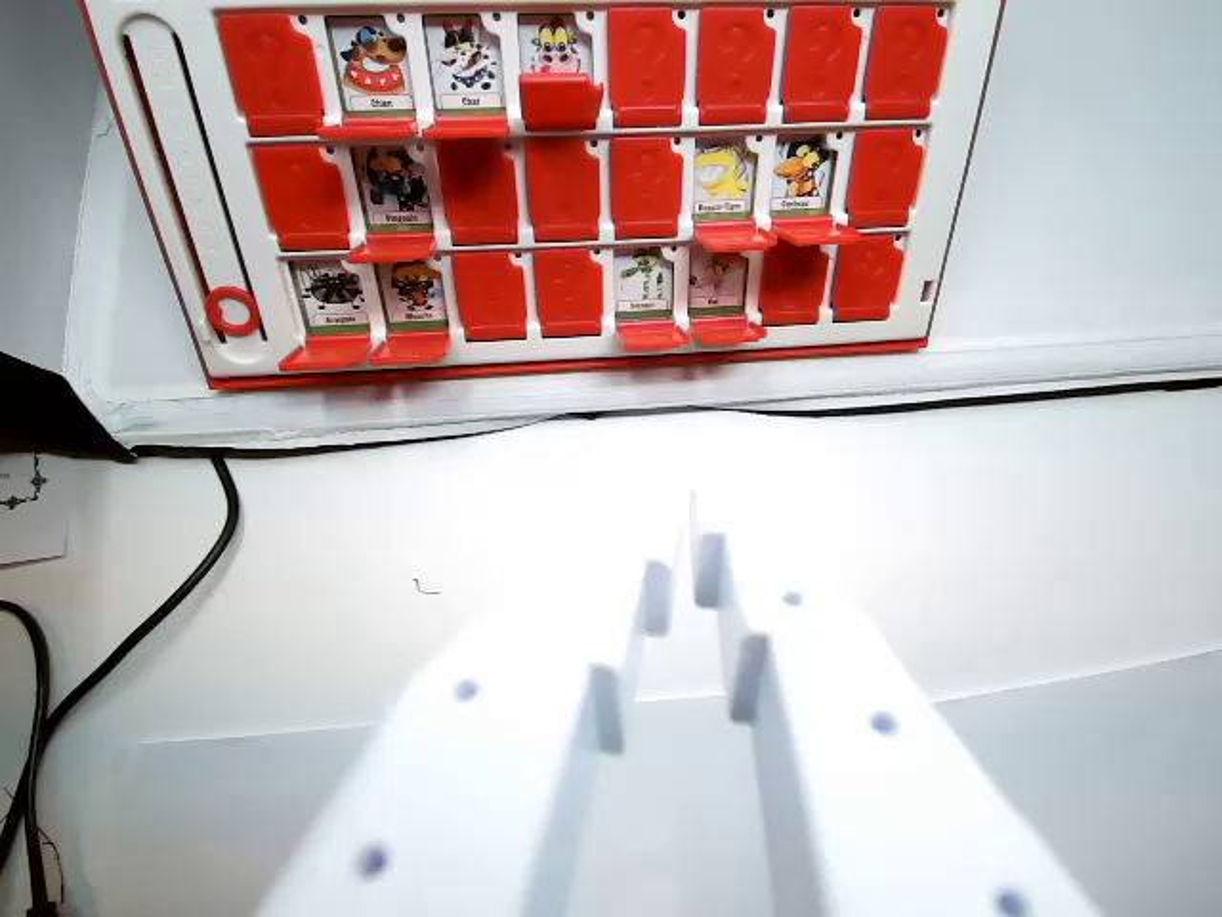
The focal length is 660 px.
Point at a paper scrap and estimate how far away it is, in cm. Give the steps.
Location: (21, 509)
Endpoints: (37, 457), (37, 562)
Size in the image = 562 - 457 = 105 px
Physical size ≈ 4.5 cm
Distance = focal length × physical size / size in the image = 660 × 4.5 / 105 = 28.3 cm
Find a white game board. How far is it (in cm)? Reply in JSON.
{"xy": [936, 188], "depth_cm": 26.8}
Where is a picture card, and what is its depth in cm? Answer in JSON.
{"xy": [415, 291], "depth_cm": 27.4}
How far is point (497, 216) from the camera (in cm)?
25.6
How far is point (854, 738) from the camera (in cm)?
5.8
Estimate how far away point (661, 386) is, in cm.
29.7
